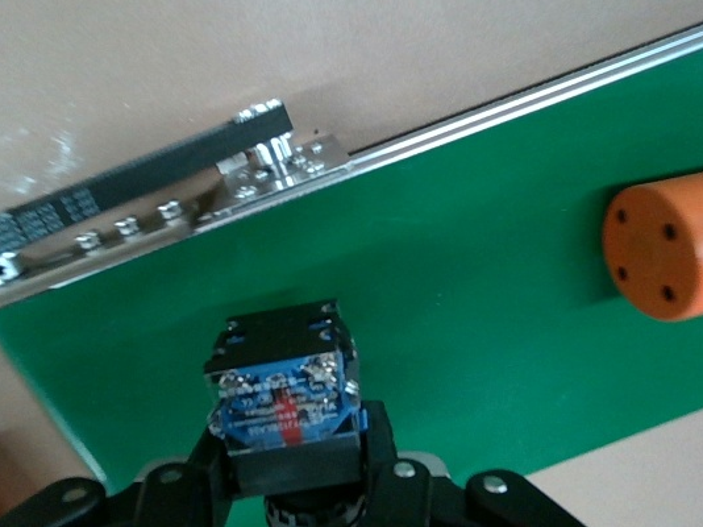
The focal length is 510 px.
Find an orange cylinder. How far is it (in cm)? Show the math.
Location: (676, 232)
Opposite edges: (671, 179), (697, 315)
Size in pixels = √((697 - 671)² + (315 - 179)²) = 138 px
Actual size ≈ 4.3 cm
Depth = focal length × actual size / size in pixels = 510 × 4.3 / 138 = 15.9 cm
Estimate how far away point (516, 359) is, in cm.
19.4
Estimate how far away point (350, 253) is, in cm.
17.3
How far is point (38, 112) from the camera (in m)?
0.21
